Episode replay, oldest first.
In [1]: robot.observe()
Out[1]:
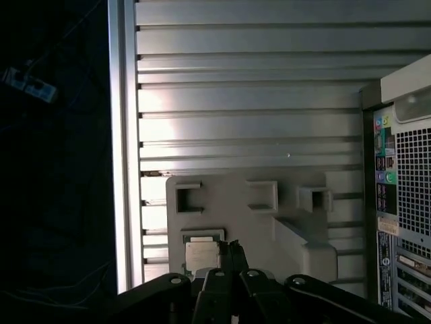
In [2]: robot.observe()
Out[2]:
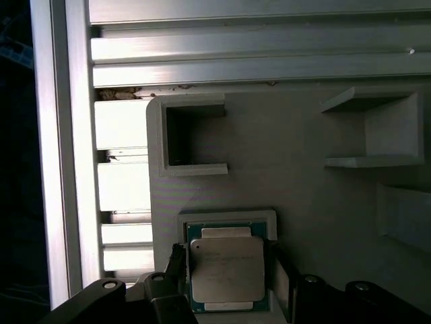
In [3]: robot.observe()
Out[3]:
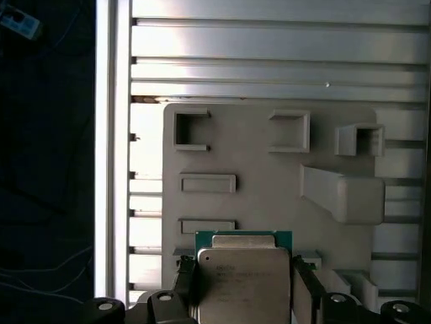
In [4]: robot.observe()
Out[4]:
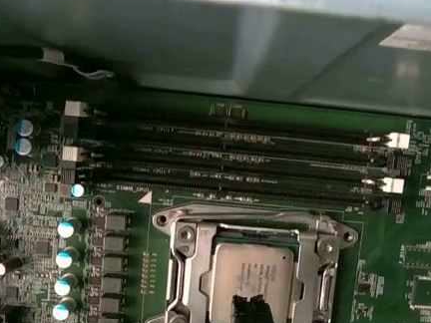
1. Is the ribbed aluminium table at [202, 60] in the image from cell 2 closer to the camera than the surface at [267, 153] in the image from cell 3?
Yes
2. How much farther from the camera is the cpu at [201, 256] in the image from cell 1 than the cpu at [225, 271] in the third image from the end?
192 mm
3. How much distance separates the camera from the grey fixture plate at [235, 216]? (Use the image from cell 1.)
Approximately 360 mm
